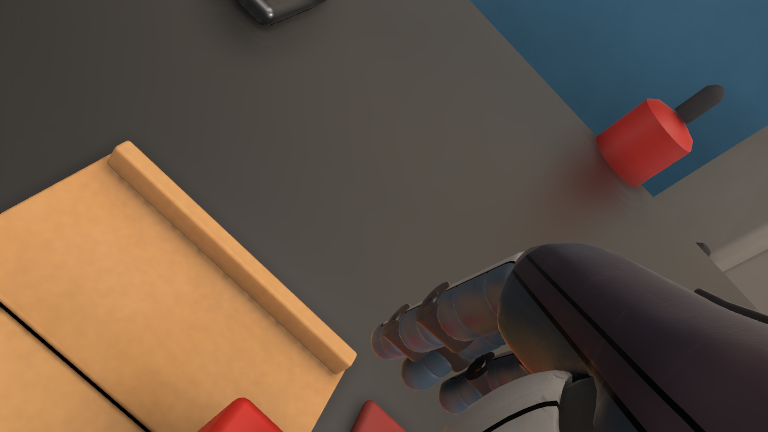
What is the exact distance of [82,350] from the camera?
223 mm

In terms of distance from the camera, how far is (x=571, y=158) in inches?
30.38

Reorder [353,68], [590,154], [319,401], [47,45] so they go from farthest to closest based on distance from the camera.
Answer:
[590,154]
[353,68]
[47,45]
[319,401]

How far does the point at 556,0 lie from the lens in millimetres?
2160

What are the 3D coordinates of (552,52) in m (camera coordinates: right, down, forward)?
(0.652, -0.633, 2.252)

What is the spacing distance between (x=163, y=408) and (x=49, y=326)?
0.175 ft

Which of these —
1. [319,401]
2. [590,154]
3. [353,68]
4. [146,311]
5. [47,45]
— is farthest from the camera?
[590,154]

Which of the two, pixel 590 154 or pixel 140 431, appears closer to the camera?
pixel 140 431

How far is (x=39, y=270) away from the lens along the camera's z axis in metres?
0.230

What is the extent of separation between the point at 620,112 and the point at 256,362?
2283 millimetres

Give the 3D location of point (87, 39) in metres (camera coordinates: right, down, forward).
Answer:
(-0.168, -0.100, 0.329)

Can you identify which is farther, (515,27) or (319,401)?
(515,27)

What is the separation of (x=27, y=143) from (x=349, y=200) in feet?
0.645

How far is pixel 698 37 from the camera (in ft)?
6.779

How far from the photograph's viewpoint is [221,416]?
19.4 cm

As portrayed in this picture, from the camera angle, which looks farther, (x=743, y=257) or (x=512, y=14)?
(x=512, y=14)

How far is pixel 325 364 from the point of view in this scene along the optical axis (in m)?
0.294

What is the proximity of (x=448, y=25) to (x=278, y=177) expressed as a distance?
465 millimetres

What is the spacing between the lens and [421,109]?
1.835 feet

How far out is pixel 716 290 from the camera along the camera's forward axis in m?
0.867

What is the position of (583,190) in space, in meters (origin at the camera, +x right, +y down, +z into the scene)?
(0.251, -0.032, 0.732)

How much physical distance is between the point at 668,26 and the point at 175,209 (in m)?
2.227

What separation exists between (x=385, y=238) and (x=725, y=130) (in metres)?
2.214
